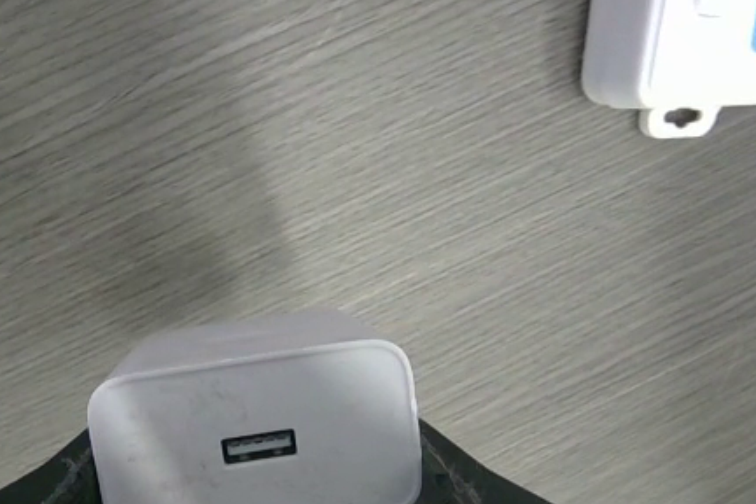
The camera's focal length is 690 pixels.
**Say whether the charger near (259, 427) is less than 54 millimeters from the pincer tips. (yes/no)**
yes

